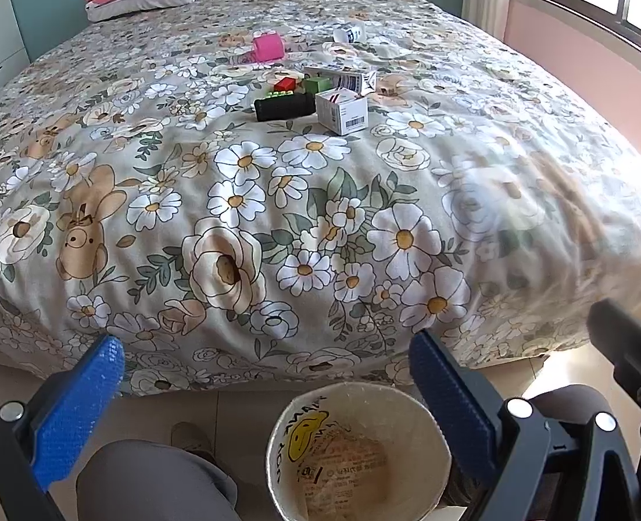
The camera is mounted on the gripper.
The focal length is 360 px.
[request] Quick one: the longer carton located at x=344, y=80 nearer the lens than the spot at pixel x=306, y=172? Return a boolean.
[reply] false
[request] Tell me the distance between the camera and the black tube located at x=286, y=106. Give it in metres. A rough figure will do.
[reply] 0.46 m
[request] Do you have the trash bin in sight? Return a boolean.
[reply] true
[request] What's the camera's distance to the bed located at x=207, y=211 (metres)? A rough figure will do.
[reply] 0.34 m
